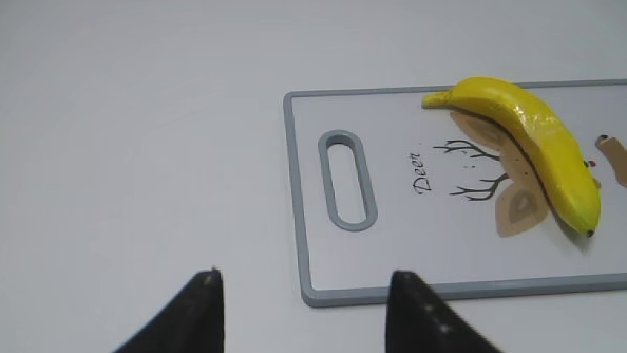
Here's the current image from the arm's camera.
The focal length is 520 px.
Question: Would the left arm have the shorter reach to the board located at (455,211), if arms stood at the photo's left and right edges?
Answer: no

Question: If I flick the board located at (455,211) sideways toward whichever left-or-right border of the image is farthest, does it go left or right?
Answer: left

